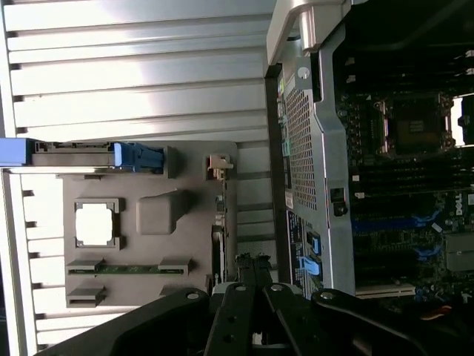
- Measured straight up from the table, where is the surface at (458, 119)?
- 23 mm
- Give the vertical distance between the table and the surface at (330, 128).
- 164 mm
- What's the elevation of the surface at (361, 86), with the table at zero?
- 19 mm
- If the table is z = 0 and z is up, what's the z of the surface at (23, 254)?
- 0 mm
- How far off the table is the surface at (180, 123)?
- 0 mm
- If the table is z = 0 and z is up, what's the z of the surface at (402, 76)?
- 18 mm
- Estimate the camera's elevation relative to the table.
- 368 mm
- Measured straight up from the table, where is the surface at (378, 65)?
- 20 mm
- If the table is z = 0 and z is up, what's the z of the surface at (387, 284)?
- 16 mm
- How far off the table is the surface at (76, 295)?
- 29 mm
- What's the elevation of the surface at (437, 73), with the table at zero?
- 17 mm
